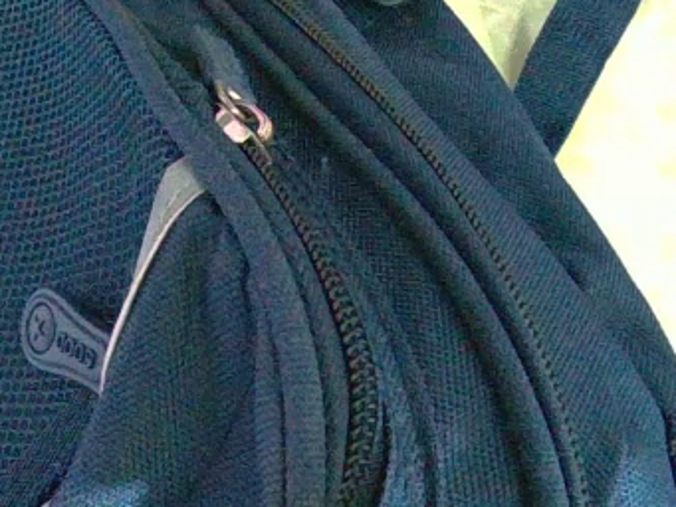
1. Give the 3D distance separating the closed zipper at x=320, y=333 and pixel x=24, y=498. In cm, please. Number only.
7.2
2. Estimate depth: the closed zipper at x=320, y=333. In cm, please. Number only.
10.3
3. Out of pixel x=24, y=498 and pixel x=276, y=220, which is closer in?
pixel x=276, y=220
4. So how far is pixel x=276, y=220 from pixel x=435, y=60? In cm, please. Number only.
9.5
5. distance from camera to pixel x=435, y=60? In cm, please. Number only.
19.2
